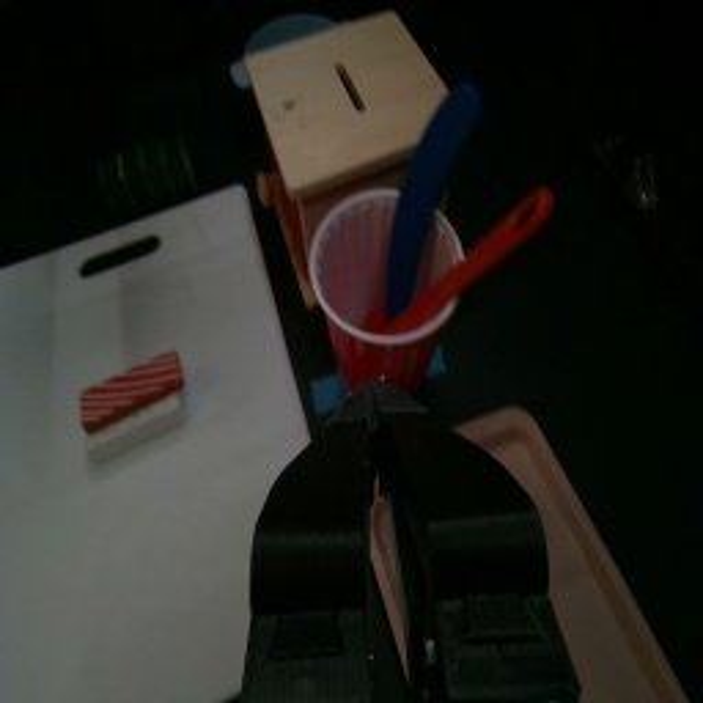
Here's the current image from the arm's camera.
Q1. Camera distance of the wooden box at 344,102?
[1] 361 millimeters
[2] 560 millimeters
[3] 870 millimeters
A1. [1]

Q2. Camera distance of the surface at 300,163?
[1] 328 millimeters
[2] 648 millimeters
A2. [1]

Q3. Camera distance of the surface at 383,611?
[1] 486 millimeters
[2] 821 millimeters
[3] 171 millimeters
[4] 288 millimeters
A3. [4]

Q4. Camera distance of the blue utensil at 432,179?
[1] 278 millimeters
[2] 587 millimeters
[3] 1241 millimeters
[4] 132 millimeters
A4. [1]

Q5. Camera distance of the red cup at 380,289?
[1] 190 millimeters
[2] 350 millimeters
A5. [2]

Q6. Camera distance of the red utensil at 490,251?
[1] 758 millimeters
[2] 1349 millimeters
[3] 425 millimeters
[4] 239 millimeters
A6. [4]

